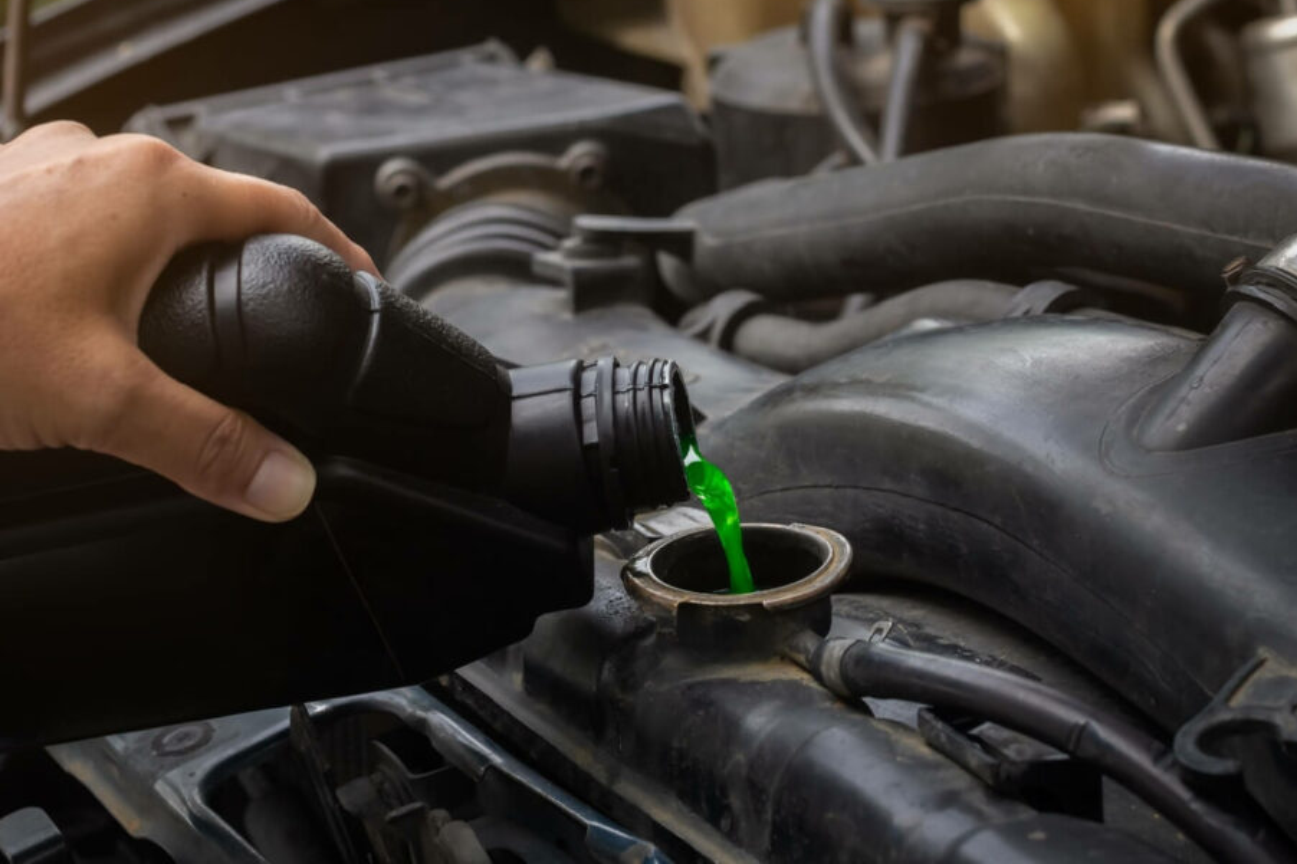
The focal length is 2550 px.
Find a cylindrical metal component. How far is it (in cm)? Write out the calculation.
Position in the image: (741, 617)
Endpoints: (629, 590), (847, 572)
Span in the image = sqrt((847 - 629)^2 + (590 - 572)^2) = 219 px
Actual span ≈ 5.7 cm
Depth = focal length * actual span / span in the image = 2550 * 5.7 / 219 = 66.4 cm
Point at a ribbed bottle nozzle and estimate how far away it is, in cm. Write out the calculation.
Position in the image: (597, 440)
Endpoints: (505, 460), (693, 420)
Span in the image = sqrt((693 - 505)^2 + (460 - 420)^2) = 192 px
Actual span ≈ 5.0 cm
Depth = focal length * actual span / span in the image = 2550 * 5.0 / 192 = 66.4 cm
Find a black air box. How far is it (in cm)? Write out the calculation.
Position in the image: (437, 132)
Endpoints: (128, 128), (702, 132)
Span in the image = sqrt((702 - 128)^2 + (132 - 128)^2) = 574 px
Actual span ≈ 24.7 cm
Depth = focal length * actual span / span in the image = 2550 * 24.7 / 574 = 109.7 cm
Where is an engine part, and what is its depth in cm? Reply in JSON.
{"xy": [1021, 216], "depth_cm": 82.2}
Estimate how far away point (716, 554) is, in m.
0.68
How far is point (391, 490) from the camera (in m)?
0.64
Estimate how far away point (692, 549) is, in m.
0.68
